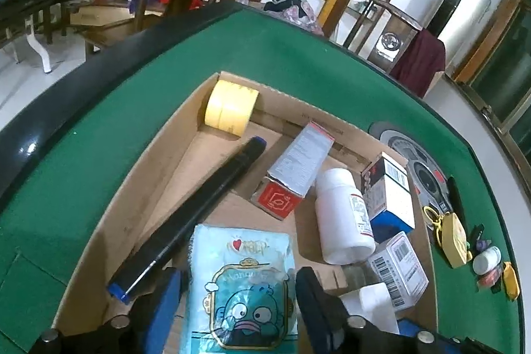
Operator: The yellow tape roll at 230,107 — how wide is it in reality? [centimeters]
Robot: Roughly 3.3 cm.
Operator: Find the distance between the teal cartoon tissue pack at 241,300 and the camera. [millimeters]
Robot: Roughly 108 mm.
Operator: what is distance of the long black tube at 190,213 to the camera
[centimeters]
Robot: Roughly 13.6 cm.
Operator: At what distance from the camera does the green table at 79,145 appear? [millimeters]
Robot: Roughly 153 mm.
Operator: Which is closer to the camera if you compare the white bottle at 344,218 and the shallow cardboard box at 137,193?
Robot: The shallow cardboard box.
